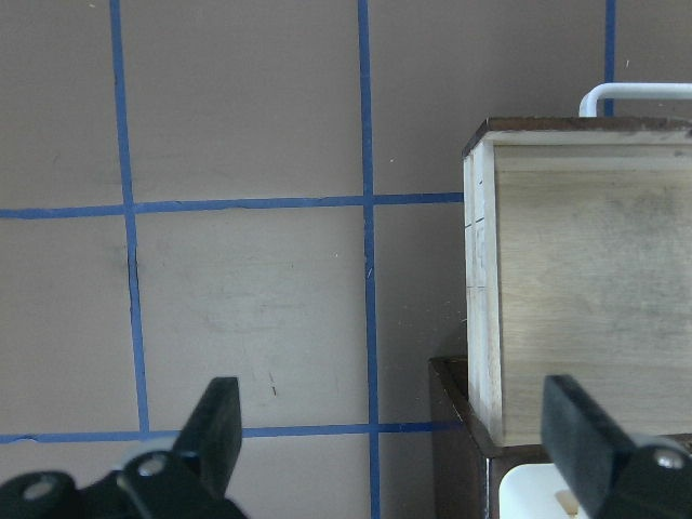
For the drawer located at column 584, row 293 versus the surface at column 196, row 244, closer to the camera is the drawer located at column 584, row 293.
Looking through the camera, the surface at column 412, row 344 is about 51.9 centimetres away.
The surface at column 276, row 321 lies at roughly 51.7 centimetres from the camera.
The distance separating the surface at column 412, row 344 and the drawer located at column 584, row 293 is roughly 18.2 centimetres.
